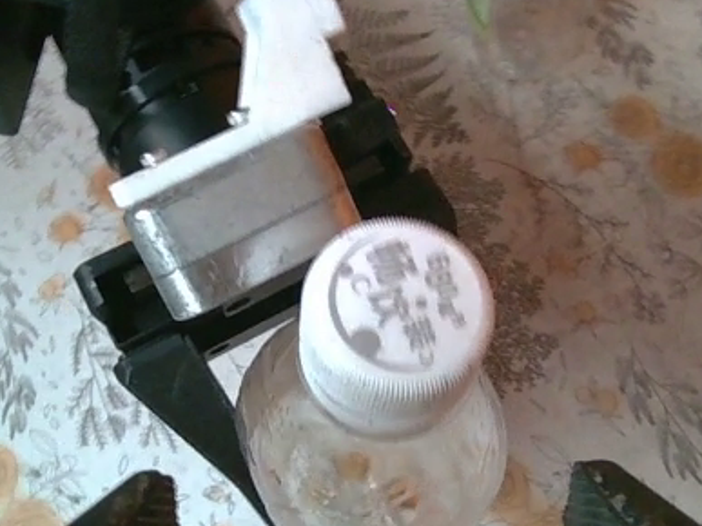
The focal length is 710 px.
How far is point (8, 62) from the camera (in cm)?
21.3
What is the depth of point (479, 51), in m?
0.434
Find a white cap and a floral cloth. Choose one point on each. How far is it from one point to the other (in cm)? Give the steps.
White cap: pixel (398, 300), depth ≈ 10.5 cm
Floral cloth: pixel (701, 209), depth ≈ 38.2 cm
Offset in the image plane ≈ 18.4 cm
Depth offset = 38.2 − 10.5 = 27.7 cm
Distance = √(offset in the image plane² + depth offset²) = √(18.4² + 27.7²) = 33.3 cm
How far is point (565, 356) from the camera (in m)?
0.363
